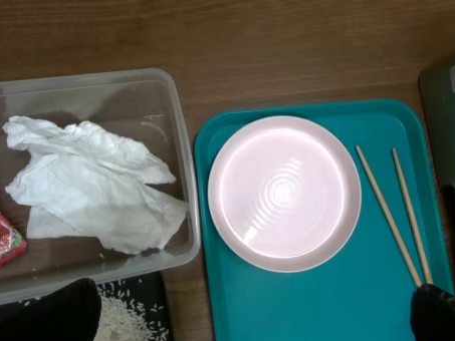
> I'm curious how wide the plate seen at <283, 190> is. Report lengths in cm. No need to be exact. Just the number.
19
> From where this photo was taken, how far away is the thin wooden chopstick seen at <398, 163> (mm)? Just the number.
440
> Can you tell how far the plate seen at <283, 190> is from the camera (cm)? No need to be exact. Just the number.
40
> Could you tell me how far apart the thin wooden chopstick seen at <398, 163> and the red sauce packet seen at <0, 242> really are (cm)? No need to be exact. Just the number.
48
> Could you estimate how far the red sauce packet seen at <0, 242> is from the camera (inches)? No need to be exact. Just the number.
13
